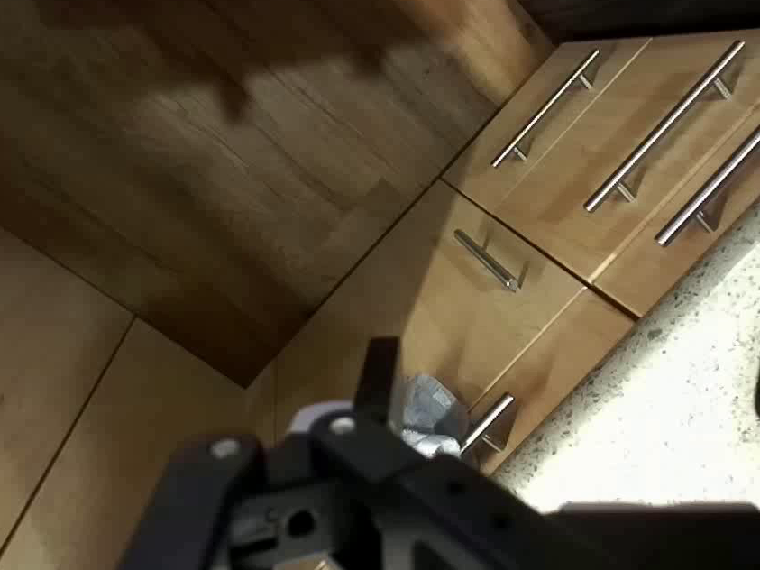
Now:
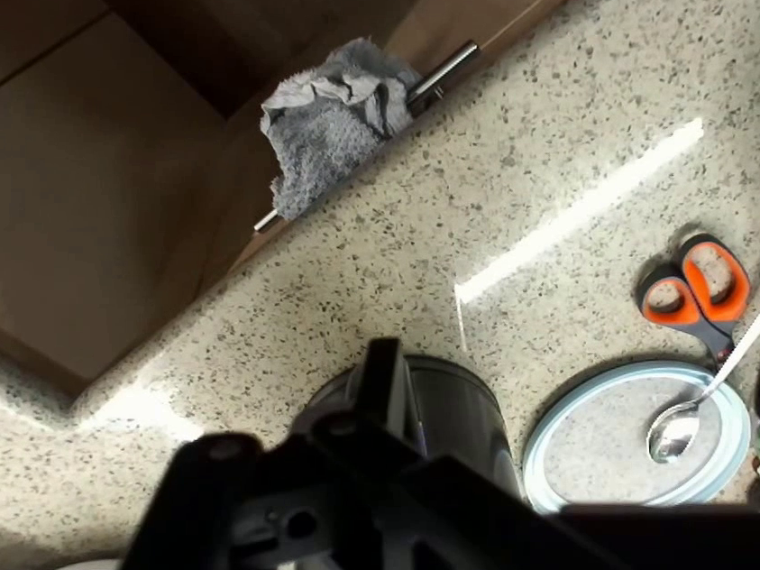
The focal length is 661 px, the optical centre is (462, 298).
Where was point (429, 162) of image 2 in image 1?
hidden
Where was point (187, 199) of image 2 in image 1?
hidden
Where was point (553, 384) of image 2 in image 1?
out of view
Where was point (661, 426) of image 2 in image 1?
out of view
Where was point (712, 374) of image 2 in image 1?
out of view
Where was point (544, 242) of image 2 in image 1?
hidden
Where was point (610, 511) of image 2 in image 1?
on the gripper
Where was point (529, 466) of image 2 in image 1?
out of view
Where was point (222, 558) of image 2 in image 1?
on the gripper
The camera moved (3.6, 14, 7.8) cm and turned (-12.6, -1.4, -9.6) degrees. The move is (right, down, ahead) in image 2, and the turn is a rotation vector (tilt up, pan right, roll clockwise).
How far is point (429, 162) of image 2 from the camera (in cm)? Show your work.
Same point in image 1: hidden, so can't triangulate
Estimated depth ≈ 38.7 cm
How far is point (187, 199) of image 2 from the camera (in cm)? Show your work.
Same point in image 1: hidden, so can't triangulate
Estimated depth ≈ 82.8 cm
